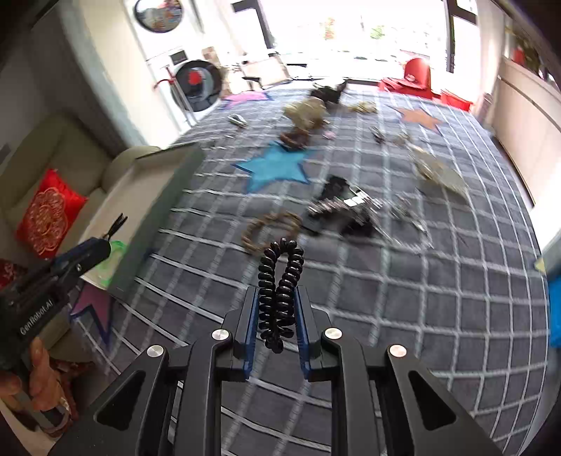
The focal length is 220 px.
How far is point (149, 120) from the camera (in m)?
0.93
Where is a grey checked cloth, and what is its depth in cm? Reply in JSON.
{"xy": [413, 300], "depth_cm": 15.9}
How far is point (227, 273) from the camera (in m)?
0.22
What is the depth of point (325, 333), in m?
0.07
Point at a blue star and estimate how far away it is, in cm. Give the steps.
Position in the image: (277, 163)
Opposite edges: (242, 170), (301, 161)
Span in the image = √((301 - 242)² + (170 - 161)²) = 60 px
Actual span ≈ 8.8 cm
Distance from the camera = focal length · actual span / span in the image = 220 · 8.8 / 60 = 32.3 cm
